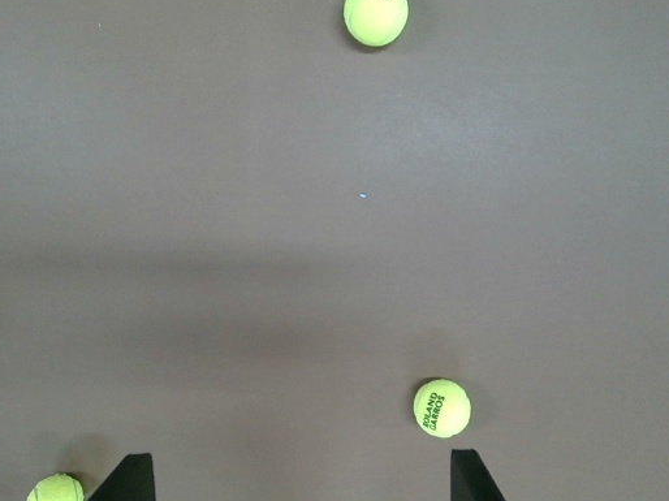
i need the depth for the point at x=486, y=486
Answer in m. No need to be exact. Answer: ~0.12 metres
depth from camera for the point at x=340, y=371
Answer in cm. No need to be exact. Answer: ~64 centimetres
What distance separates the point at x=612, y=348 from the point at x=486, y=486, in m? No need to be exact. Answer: ~0.60 metres
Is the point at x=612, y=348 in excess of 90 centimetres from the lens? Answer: no
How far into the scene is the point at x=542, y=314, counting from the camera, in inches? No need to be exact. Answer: ~24 inches
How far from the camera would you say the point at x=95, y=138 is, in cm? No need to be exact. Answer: ~62 centimetres
